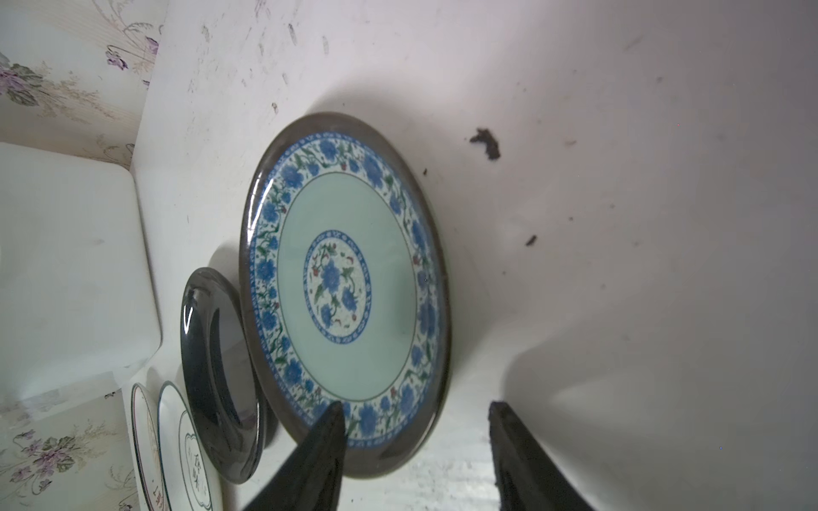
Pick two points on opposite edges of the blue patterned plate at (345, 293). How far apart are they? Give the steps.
Physical size ≈ 14.6 cm
Opposite edges: (329, 113), (359, 475)
Size in pixels = √((359 − 329)² + (475 − 113)²) = 363 px
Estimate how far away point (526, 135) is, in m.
0.09
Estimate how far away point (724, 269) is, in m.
0.07
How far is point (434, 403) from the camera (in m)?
0.10
